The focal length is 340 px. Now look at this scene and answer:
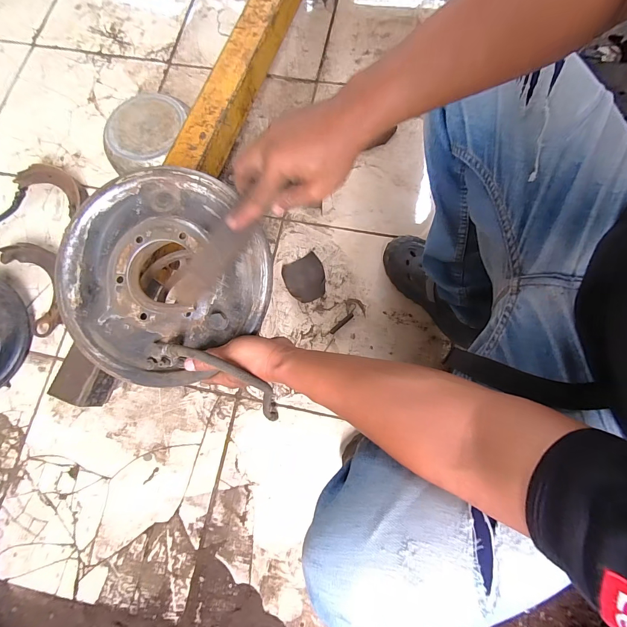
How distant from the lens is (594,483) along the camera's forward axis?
0.583 feet

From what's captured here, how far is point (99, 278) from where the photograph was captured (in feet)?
1.483

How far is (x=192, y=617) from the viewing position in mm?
591

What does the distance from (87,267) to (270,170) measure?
0.302m

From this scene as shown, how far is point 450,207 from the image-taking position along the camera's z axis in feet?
1.631

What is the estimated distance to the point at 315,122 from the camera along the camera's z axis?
293mm

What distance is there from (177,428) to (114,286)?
0.353 meters

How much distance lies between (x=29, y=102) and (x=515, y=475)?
1259 mm

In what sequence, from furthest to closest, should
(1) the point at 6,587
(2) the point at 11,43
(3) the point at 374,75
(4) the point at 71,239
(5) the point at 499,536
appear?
(2) the point at 11,43, (1) the point at 6,587, (4) the point at 71,239, (3) the point at 374,75, (5) the point at 499,536

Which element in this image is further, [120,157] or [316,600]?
[120,157]

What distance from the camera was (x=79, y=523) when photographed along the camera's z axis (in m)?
0.628

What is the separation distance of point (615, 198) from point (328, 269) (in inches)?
18.84

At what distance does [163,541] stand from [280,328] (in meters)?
0.447

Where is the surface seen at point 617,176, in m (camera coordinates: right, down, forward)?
(0.318, -0.143, 0.354)

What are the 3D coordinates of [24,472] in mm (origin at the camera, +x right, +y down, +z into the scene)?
(-560, 309, 655)

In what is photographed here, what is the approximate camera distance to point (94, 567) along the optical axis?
608 mm

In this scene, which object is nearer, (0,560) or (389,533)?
(389,533)

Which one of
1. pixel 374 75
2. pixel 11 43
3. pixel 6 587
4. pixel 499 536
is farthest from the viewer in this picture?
pixel 11 43

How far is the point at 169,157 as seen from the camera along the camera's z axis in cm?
62.6

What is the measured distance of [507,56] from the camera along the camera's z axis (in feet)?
0.837

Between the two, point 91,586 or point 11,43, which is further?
point 11,43

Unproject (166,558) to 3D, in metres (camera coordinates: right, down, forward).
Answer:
(-0.266, 0.444, 0.613)

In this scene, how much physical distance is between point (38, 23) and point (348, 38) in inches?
33.50
